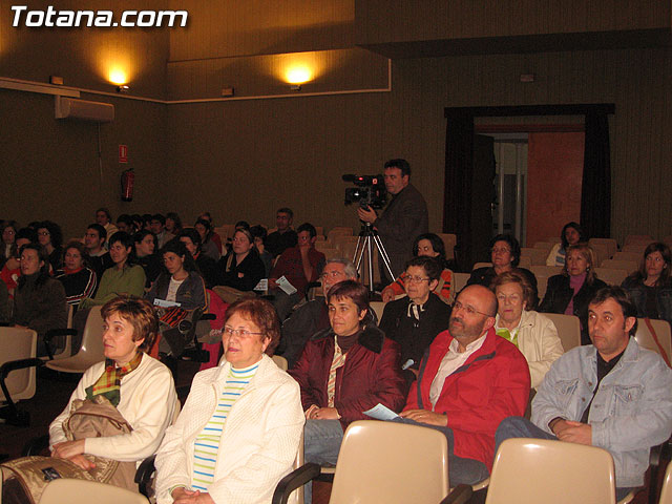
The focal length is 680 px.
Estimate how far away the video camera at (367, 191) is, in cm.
569.1
